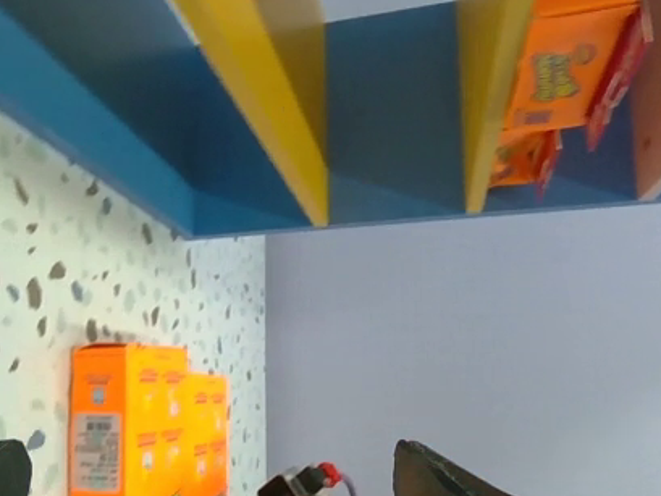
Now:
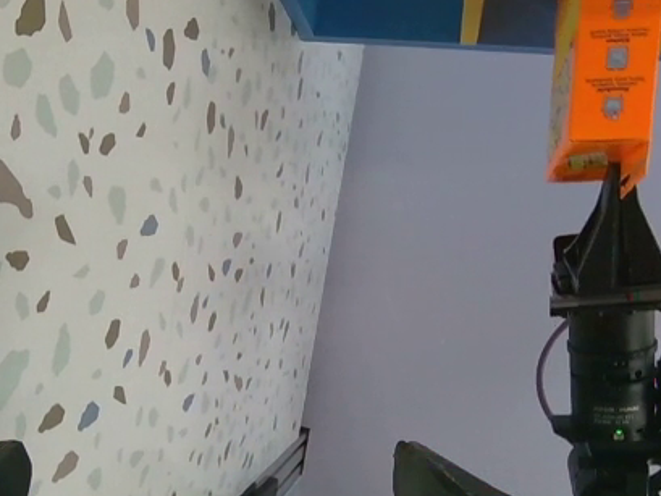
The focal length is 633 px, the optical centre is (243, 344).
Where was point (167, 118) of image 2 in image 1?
[41, 348]
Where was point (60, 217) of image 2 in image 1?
out of view
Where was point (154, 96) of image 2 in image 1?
[24, 334]
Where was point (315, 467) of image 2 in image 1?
out of view
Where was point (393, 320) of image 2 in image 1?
[337, 460]
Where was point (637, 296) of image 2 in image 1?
moved
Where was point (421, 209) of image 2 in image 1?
[342, 353]
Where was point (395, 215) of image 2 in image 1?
[320, 362]
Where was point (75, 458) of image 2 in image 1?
out of view
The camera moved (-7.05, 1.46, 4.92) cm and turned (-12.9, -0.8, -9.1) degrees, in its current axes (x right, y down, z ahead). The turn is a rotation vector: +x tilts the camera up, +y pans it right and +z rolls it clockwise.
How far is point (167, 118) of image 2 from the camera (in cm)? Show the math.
Match in image 1: (41, 348)
Lens distortion: small
Without the rotation = (41, 348) rotated by (12.9, 0.8, 9.1) degrees = (58, 171)
Parallax in x = 58 - 167 = -109 px
Pixels from centre = 58 - 243 = -185 px
Depth = (focal length * move right - pixels from centre * move ahead) / parallax = (633 * (-7.05) - (-185) * 4.92) / (-109) = (-4462.65 - (-910.2)) / (-109) = -3552.45 / (-109) = 32.6 cm
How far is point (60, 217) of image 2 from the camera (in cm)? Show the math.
Match in image 1: out of view, so can't triangulate
Depth by eye ~ 25.3 cm
